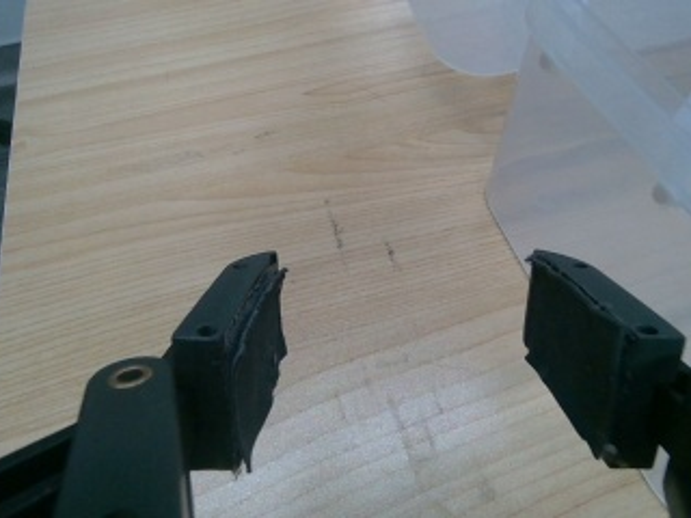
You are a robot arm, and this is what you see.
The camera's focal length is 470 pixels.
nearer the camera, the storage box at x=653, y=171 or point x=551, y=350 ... Point x=551, y=350.
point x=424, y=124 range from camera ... 255 mm.
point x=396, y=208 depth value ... 225 mm.
